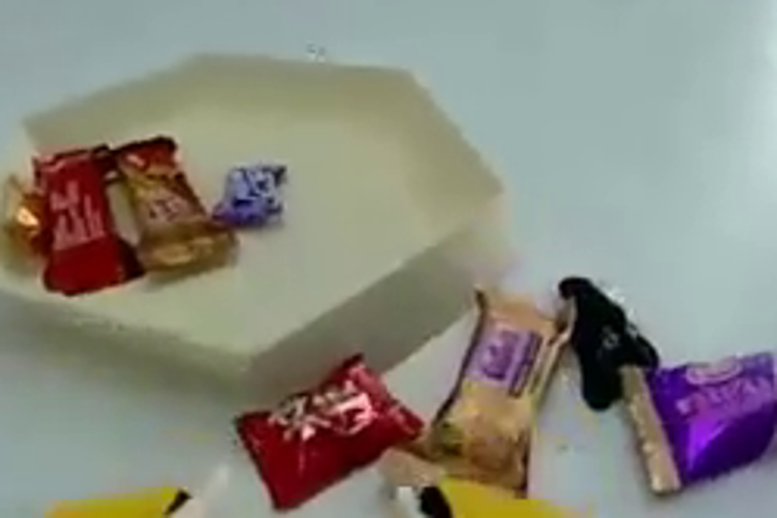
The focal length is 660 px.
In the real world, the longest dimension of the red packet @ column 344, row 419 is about 4.1 cm.
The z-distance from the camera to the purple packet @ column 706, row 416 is 15.0 cm.
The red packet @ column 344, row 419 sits 16.8 cm from the camera.
